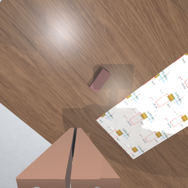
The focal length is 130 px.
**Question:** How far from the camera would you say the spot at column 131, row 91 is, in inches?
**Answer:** approximately 14.3 in

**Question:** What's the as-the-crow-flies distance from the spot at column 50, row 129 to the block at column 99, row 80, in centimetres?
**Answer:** approximately 21.4 cm

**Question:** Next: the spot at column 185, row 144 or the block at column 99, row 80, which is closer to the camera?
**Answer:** the block at column 99, row 80

